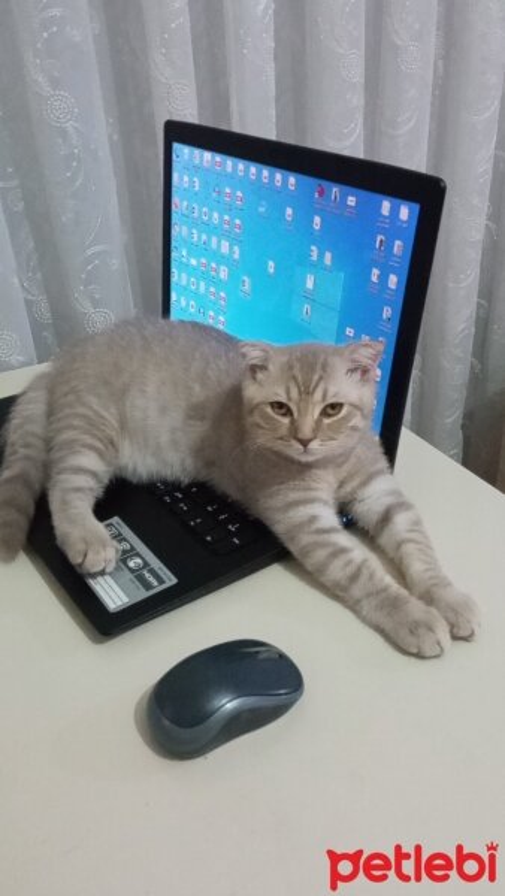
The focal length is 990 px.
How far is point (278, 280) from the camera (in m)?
0.825
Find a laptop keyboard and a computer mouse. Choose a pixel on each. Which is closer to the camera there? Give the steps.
Laptop keyboard: at (209, 515), depth ≈ 77.3 cm
Computer mouse: at (221, 696), depth ≈ 58.8 cm
Depths: 58.8 < 77.3
Answer: computer mouse
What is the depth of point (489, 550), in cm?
73.8
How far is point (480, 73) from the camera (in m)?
1.017
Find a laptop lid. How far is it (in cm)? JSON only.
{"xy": [301, 250], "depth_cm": 79.3}
